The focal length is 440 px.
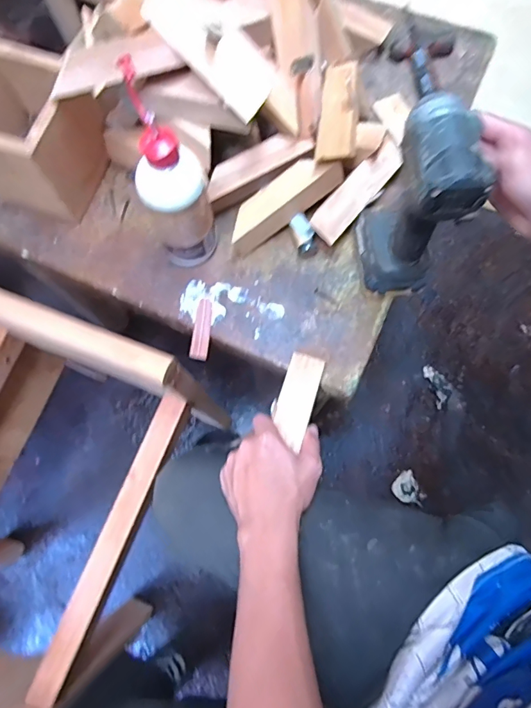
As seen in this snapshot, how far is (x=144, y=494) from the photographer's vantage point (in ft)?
1.916

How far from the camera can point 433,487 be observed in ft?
3.269

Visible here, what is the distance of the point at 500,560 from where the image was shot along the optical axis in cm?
43.7

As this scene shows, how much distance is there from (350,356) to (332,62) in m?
0.385

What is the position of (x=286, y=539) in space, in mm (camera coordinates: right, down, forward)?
(19, 165, 392)

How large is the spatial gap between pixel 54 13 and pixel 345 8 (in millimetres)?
939

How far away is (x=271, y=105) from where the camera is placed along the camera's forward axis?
1.727 feet

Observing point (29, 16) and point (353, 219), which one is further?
point (29, 16)

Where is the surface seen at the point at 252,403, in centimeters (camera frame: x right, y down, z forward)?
(-3.3, 12.2, 109.7)

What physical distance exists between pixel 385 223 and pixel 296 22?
259mm

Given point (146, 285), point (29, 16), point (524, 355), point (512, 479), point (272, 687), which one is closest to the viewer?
point (272, 687)

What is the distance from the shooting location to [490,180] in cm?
35.6

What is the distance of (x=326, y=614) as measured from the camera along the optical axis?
0.426 metres

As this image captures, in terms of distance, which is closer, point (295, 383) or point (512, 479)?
point (295, 383)

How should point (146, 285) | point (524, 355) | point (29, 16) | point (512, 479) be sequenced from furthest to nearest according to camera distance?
point (29, 16), point (524, 355), point (512, 479), point (146, 285)

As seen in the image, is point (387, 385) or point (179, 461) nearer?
point (179, 461)

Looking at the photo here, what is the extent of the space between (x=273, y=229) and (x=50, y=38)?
4.081ft

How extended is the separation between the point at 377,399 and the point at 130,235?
69.7 cm

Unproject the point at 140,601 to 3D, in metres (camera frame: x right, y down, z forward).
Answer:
(-0.270, 0.533, 0.949)

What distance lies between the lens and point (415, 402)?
41.42 inches

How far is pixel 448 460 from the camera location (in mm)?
1022

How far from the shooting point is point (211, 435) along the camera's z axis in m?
0.969

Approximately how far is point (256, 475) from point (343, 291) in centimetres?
26.4
